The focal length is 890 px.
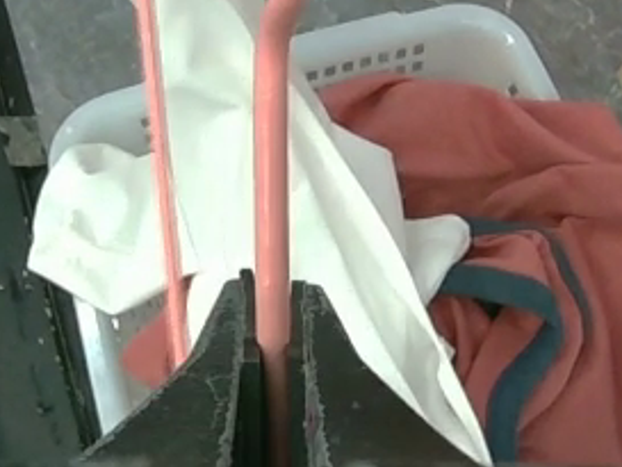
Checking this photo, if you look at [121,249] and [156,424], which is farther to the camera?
[121,249]

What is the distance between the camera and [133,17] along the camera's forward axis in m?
0.597

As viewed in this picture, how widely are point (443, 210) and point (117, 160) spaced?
6.64 inches

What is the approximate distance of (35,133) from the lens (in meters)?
0.576

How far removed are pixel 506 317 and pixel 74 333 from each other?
26.7 centimetres

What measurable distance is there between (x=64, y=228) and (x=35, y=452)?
0.498 ft

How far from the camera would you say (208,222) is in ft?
1.152

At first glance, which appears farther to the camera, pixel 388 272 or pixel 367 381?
pixel 388 272

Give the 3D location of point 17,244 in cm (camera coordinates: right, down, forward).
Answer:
(-18.0, 0.7, 54.3)

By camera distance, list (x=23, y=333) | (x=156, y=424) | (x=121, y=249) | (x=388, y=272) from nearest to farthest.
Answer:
(x=156, y=424)
(x=388, y=272)
(x=121, y=249)
(x=23, y=333)

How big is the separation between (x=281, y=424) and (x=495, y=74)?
16.89 inches

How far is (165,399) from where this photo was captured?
9.7cm

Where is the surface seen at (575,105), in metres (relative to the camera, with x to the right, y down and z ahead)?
(0.132, -0.064, 0.443)

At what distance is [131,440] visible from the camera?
3.39 inches

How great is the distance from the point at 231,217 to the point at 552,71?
332 mm

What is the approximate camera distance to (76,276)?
0.423 metres

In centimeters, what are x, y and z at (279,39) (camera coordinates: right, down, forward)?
(-0.4, -2.2, 10.2)

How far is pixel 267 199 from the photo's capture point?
109 millimetres

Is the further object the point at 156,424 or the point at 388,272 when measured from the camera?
the point at 388,272

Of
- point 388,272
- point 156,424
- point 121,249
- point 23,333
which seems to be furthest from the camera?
point 23,333

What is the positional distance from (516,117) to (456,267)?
3.90 inches

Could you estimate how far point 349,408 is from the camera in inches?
3.71

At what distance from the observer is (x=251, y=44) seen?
313 millimetres
